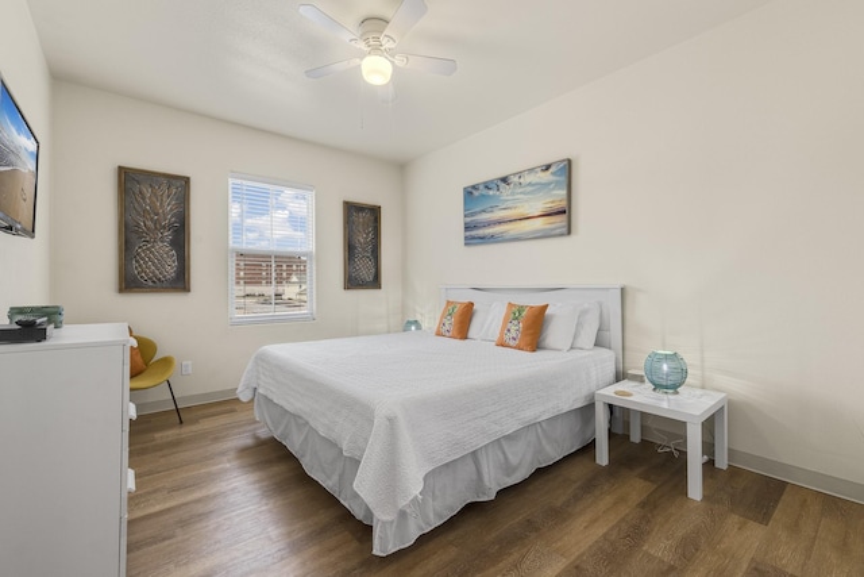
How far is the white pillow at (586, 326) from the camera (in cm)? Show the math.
Opposite edges: (593, 302), (583, 349)
True size: about 37.2 cm
Apparent size = sqrt((593 - 583)^2 + (349 - 302)^2) = 48 px
Focal length: about 380 px
Depth = focal length * true size / apparent size = 380 * 37.2 / 48 = 294.5 cm
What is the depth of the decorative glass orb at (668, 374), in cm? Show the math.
Opposite edges: (643, 372), (688, 372)
True size: about 26.7 cm
Apparent size = 688 - 643 = 45 px
Depth = focal length * true size / apparent size = 380 * 26.7 / 45 = 225.5 cm
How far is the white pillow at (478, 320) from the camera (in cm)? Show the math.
Opposite edges: (483, 302), (473, 339)
True size: about 36.0 cm
Apparent size = sqrt((483 - 473)^2 + (339 - 302)^2) = 38 px
Depth = focal length * true size / apparent size = 380 * 36.0 / 38 = 360.0 cm
